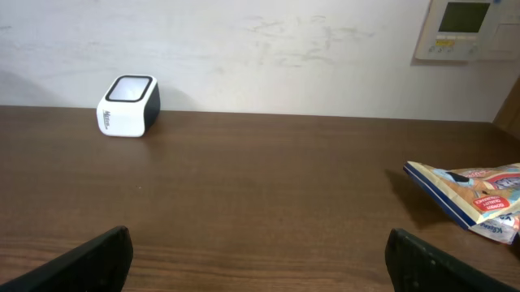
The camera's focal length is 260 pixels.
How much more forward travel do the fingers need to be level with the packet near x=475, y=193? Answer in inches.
~6.3 in

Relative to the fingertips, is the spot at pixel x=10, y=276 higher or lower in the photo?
lower

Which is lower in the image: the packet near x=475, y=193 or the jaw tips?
the jaw tips

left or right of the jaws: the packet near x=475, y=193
right

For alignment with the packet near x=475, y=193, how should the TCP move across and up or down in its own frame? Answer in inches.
right by 9.1 in, then down by 3.6 in

